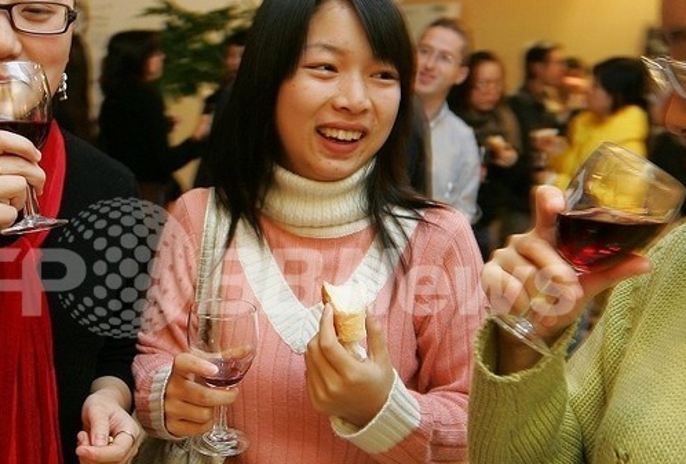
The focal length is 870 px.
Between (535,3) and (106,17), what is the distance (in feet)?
12.4

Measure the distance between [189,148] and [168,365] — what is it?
131 inches

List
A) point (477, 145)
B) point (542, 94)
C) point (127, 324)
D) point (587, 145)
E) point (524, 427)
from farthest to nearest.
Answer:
point (542, 94) → point (587, 145) → point (477, 145) → point (127, 324) → point (524, 427)

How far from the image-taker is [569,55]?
25.7ft

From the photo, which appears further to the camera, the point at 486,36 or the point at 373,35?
the point at 486,36

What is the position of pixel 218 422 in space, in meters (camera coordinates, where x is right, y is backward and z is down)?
(-0.19, -1.31, 0.29)

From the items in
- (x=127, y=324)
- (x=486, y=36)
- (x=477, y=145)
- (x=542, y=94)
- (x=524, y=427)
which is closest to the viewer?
(x=524, y=427)

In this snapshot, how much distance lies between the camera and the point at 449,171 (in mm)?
3731

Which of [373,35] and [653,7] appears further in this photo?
[653,7]

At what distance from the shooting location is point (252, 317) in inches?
47.9

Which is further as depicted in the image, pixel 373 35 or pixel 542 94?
pixel 542 94

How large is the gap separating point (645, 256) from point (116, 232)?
74cm

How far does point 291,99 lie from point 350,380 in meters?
0.47

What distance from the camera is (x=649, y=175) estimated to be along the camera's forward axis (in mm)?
1055

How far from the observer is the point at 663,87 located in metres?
0.96

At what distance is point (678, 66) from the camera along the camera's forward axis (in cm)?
91

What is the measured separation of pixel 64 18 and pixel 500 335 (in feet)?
2.34

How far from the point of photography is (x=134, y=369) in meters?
1.36

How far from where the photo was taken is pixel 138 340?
140 centimetres

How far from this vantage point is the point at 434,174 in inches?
143

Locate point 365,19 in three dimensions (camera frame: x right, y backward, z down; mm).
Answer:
(32, -1382, -330)

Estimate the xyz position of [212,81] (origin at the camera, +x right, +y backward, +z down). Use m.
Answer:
(-0.90, -5.92, -1.03)

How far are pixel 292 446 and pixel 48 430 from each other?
1.27 feet
